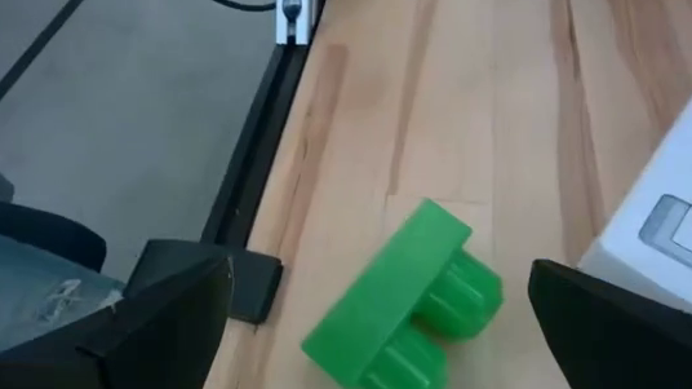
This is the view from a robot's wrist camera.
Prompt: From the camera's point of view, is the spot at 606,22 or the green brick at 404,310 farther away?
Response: spot at 606,22

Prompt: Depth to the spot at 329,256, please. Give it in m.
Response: 0.165

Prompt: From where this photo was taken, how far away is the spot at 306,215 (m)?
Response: 0.176

